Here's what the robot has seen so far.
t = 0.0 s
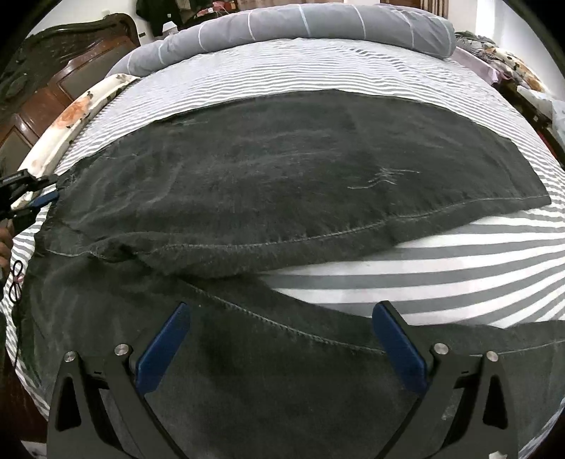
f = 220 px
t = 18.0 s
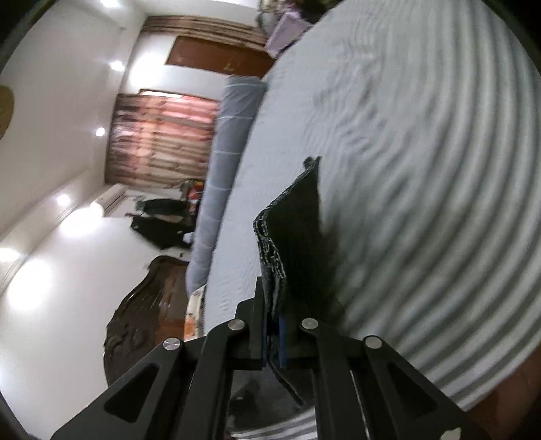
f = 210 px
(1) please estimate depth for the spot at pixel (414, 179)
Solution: about 10.8 centimetres
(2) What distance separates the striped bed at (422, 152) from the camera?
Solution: about 10.2 centimetres
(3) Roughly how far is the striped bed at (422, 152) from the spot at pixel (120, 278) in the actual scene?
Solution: about 241.4 centimetres
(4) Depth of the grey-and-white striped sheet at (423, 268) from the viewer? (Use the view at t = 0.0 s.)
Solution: about 12.4 centimetres
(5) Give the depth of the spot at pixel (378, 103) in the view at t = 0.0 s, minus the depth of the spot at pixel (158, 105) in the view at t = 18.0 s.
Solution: -251.2 centimetres
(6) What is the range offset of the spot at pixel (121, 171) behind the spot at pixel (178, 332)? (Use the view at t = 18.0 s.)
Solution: about 170.2 centimetres
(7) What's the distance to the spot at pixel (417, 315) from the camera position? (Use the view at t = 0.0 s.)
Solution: about 11.3 centimetres
